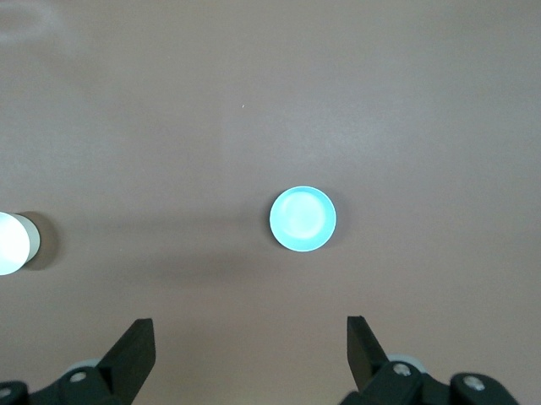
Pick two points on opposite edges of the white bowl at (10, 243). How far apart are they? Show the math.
Physical span ≈ 9.8 cm
Edge pixels: (20, 215), (20, 268)
Span in the image = 268 - 215 = 53 px
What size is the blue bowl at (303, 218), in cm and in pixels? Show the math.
Physical span ≈ 12.4 cm
Edge pixels: (269, 213), (335, 224)
Span in the image = √((335 - 269)² + (224 - 213)²) = 67 px
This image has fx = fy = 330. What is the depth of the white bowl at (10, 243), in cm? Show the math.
Depth = focal length · physical span / span in the image = 330 · 9.8 / 53 = 61.0 cm
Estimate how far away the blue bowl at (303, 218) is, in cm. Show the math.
Depth = focal length · physical span / span in the image = 330 · 12.4 / 67 = 61.1 cm
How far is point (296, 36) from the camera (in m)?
0.600
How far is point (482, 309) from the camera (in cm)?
64.9
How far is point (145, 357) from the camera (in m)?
0.140
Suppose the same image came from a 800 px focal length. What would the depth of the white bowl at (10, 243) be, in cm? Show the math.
Depth = focal length · physical span / span in the image = 800 · 9.8 / 53 = 147.9 cm
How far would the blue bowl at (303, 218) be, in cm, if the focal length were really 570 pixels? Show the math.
Depth = focal length · physical span / span in the image = 570 · 12.4 / 67 = 105.5 cm
